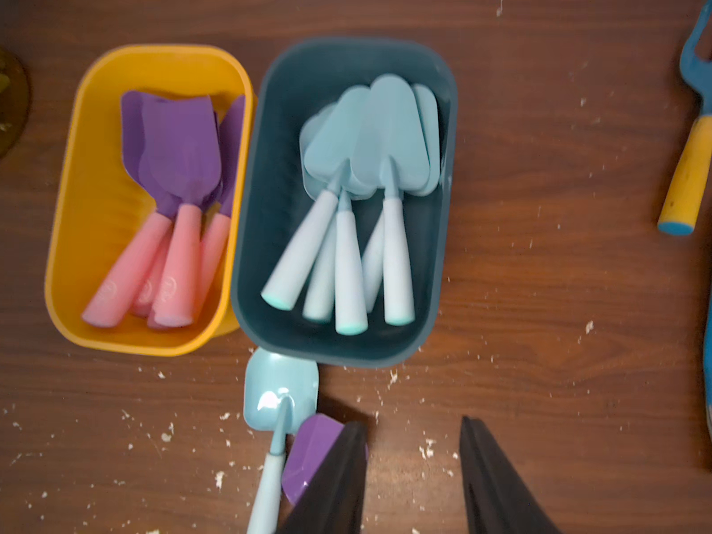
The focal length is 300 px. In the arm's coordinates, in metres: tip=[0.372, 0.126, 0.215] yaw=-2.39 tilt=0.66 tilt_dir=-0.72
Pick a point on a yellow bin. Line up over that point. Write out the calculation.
Yellow bin: at (105, 206)
Spot straight below the gripper: (421, 366)
Offset right in the picture ≈ -0.301 m
Offset up in the picture ≈ 0.136 m
Picture right, in the arm's axes = (cos(yaw), sin(yaw)) = (cos(-2.39), sin(-2.39)) = (-0.731, -0.683)
Picture up, in the arm's axes = (-sin(yaw), cos(yaw)) = (0.683, -0.731)
Move = offset right × picture right + offset up × picture up = -0.301 × (-0.731, -0.683) + 0.136 × (0.683, -0.731) = (0.313, 0.106) m
Target = tip + move = (0.372, 0.126) + (0.313, 0.106) = (0.685, 0.232) m
Length of the move = √(0.313² + 0.106²) = 0.330 m
Lined up before the move (within 0.02 m)? 0.330 ≥ 0.02, so no
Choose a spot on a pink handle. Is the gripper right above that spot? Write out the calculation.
Pink handle: at (108, 306)
Spot straight below the gripper: (421, 366)
Offset right in the picture ≈ -0.264 m
Offset up in the picture ≈ 0.047 m
Picture right, in the arm's axes = (cos(yaw), sin(yaw)) = (cos(-2.39), sin(-2.39)) = (-0.731, -0.683)
Picture up, in the arm's axes = (-sin(yaw), cos(yaw)) = (0.683, -0.731)
Move = offset right × picture right + offset up × picture up = -0.264 × (-0.731, -0.683) + 0.047 × (0.683, -0.731) = (0.225, 0.146) m
Target = tip + move = (0.372, 0.126) + (0.225, 0.146) = (0.597, 0.272) m
Length of the move = √(0.225² + 0.146²) = 0.268 m
Lined up (within 0.02 m)? 0.268 ≥ 0.02, so no
